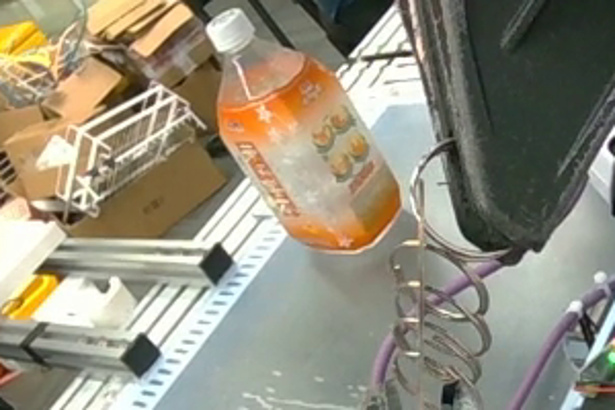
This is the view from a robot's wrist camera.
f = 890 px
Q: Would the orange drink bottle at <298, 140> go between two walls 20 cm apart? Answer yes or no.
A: Yes
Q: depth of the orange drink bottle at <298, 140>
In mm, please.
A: Around 637 mm
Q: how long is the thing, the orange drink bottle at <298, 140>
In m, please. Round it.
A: Around 0.20 m
